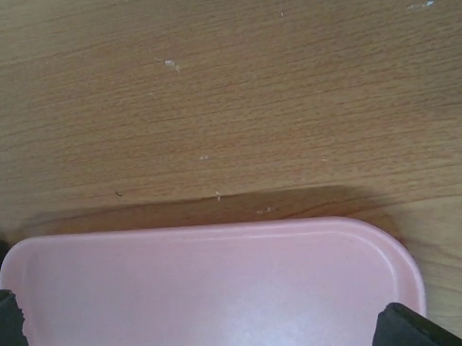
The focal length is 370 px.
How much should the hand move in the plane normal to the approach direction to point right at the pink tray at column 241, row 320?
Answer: Shift 20 millimetres right and 71 millimetres down.
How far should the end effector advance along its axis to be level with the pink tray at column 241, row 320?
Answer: About 69 millimetres, forward only.
